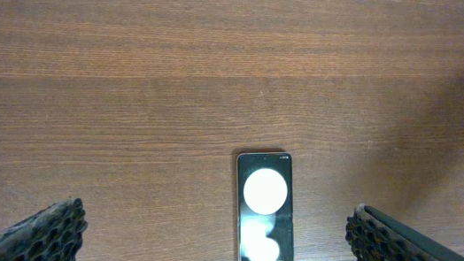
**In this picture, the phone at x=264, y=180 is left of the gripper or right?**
Right, no doubt.

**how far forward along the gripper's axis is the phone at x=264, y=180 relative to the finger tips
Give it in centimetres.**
About 22.0 cm, forward only.

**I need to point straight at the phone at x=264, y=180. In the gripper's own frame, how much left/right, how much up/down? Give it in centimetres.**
Move 5.2 cm right and 15.8 cm down.

